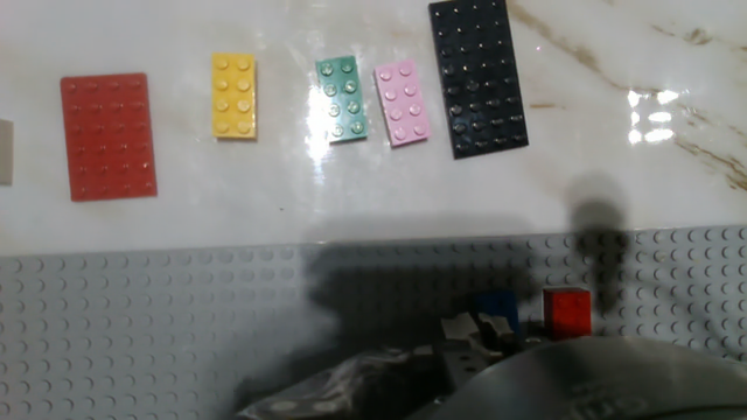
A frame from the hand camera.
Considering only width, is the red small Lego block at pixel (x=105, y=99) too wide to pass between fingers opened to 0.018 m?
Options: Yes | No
Yes
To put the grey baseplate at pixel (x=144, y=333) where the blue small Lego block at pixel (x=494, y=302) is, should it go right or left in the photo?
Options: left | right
right
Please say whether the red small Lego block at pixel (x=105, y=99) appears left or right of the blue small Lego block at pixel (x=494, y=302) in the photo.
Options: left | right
left
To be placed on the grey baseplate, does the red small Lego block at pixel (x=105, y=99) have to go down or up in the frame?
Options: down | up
down
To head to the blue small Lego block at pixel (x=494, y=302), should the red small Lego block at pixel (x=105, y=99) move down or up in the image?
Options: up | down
down
